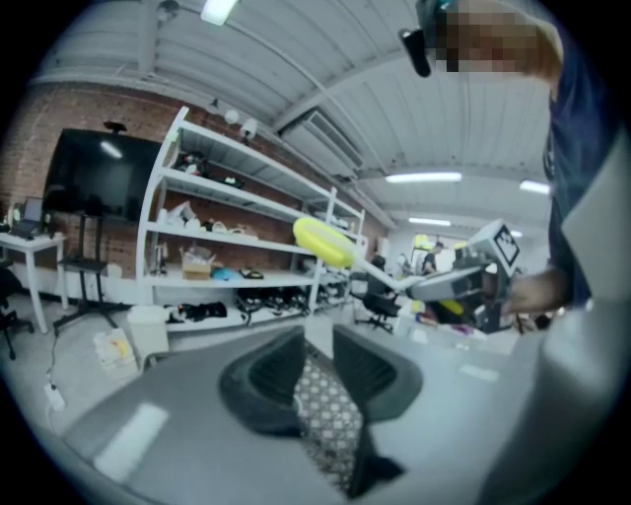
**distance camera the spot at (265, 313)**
160 centimeters

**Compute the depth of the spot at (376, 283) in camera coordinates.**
204 centimeters

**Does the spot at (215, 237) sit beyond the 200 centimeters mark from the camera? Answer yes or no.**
no

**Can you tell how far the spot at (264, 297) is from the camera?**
179 centimeters

